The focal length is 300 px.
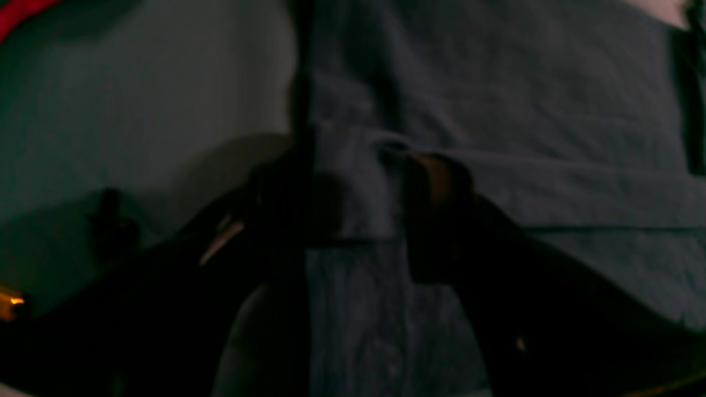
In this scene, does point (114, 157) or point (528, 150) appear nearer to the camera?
point (114, 157)

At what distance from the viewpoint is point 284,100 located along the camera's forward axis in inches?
5.77

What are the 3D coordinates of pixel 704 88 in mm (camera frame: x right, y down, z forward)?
(304, -100, 256)

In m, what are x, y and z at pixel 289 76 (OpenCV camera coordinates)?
(-0.035, -0.062, 0.148)

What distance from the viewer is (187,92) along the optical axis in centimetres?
13.3

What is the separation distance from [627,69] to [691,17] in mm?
135

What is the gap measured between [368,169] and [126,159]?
104mm

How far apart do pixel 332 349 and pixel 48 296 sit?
11.4cm

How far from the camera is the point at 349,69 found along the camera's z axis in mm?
148

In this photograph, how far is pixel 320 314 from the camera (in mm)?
133

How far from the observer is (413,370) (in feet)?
0.468

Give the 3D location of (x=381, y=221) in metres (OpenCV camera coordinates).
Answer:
(0.011, 0.010, 0.144)

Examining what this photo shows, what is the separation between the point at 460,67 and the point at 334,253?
0.127m

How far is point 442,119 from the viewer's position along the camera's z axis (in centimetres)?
16.2

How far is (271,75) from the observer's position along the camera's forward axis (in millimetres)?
146

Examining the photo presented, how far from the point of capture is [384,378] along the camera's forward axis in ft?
0.454

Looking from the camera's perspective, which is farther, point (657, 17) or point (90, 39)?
point (657, 17)

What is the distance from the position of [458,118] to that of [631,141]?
14.5 cm

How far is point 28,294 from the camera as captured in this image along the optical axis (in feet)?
0.366

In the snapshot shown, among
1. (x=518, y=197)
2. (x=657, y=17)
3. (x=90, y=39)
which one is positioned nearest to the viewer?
(x=90, y=39)

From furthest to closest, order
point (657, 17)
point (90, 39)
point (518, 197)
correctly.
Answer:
point (657, 17) → point (518, 197) → point (90, 39)

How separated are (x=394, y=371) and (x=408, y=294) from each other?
0.118ft
